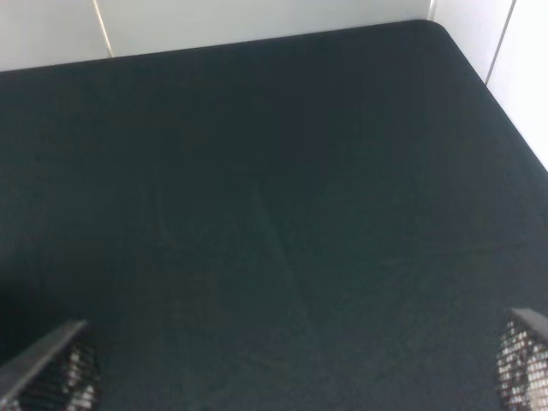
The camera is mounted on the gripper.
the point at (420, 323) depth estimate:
16.7 inches
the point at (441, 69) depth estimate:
25.8 inches
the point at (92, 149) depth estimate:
22.0 inches
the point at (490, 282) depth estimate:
17.7 inches
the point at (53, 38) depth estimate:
25.4 inches
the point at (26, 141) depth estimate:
22.2 inches
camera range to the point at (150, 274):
17.8 inches
